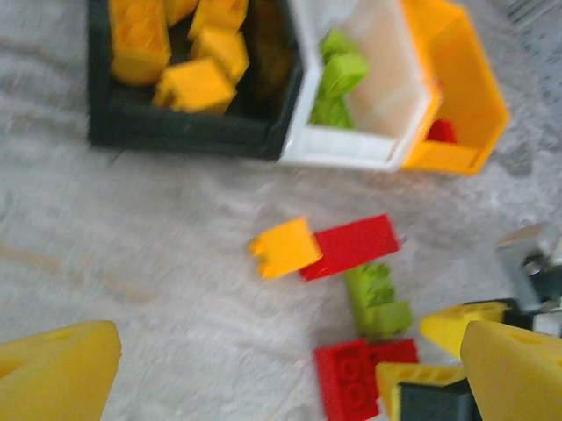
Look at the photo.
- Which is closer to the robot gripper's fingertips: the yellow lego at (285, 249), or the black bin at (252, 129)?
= yellow lego
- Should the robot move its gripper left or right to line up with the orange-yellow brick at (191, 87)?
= left
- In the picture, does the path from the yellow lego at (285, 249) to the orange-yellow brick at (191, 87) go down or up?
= up
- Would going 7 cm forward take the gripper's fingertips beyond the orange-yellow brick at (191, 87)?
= no
